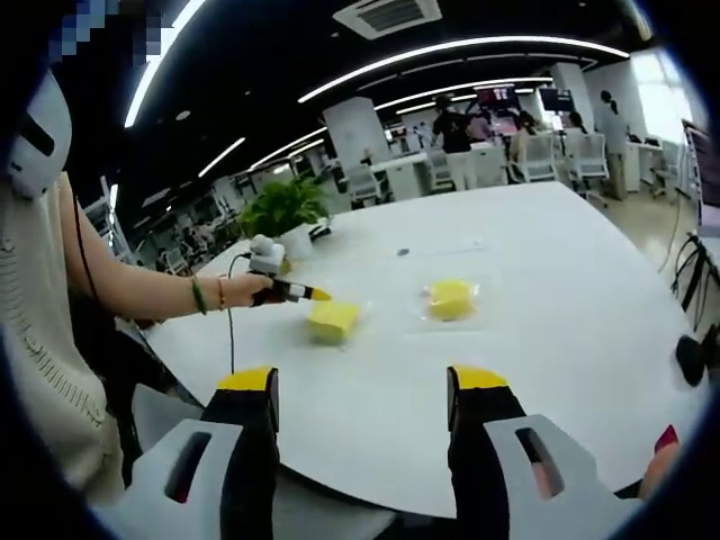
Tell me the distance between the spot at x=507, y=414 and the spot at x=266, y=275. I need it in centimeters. ~46 cm.
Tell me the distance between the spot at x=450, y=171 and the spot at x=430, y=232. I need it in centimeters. ~235 cm.
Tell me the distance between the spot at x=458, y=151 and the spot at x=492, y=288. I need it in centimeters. ~263 cm.
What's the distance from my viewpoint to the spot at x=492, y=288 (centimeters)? ~42 cm.
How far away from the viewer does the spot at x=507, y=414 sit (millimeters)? ~62 mm.
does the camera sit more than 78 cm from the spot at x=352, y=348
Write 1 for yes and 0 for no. 0
